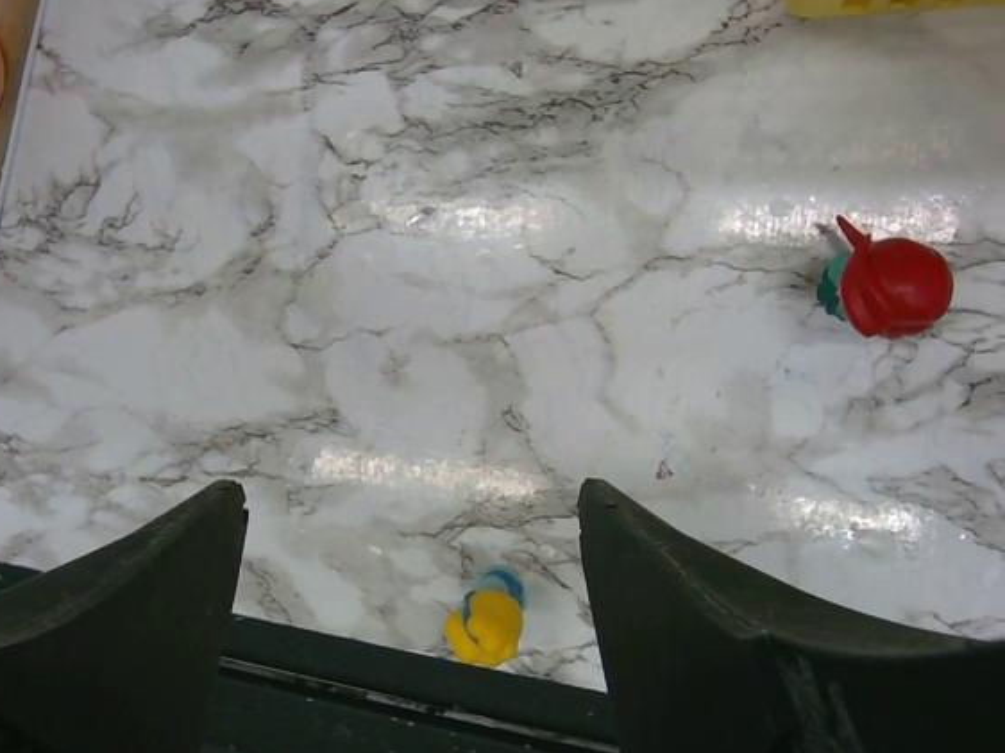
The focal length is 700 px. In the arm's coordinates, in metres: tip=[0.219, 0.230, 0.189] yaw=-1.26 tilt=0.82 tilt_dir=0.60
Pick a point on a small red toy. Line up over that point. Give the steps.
Small red toy: at (891, 288)
Going straight down, the gripper lands at: (539, 411)
Error right in the picture ~ 0.125 m
Error up in the picture ~ 0.049 m
Picture right, in the arm's axes = (cos(yaw), sin(yaw)) = (cos(-1.26), sin(-1.26)) = (0.306, -0.952)
Picture up, in the arm's axes = (-sin(yaw), cos(yaw)) = (0.952, 0.306)
Move = error right * picture right + error up * picture up = 0.125 * (0.306, -0.952) + 0.049 * (0.952, 0.306) = (0.085, -0.104) m
Target = tip + move = (0.219, 0.230) + (0.085, -0.104) = (0.304, 0.126) m
Distance to move = sqrt(0.085**2 + (-0.104)**2) = 0.134 m
Lined up already (within 0.02 m)? 0.134 >= 0.02, so no
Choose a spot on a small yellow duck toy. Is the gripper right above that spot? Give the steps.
Small yellow duck toy: at (487, 628)
Going straight down, the gripper lands at: (539, 411)
Error right in the picture ~ -0.013 m
Error up in the picture ~ -0.083 m
Picture right, in the arm's axes = (cos(yaw), sin(yaw)) = (cos(-1.26), sin(-1.26)) = (0.306, -0.952)
Picture up, in the arm's axes = (-sin(yaw), cos(yaw)) = (0.952, 0.306)
Move = error right * picture right + error up * picture up = -0.013 * (0.306, -0.952) + (-0.083) * (0.952, 0.306) = (-0.083, -0.013) m
Target = tip + move = (0.219, 0.230) + (-0.083, -0.013) = (0.136, 0.217) m
Distance to move = sqrt((-0.083)**2 + (-0.013)**2) = 0.084 m
Lined up (within 0.02 m)? 0.084 >= 0.02, so no
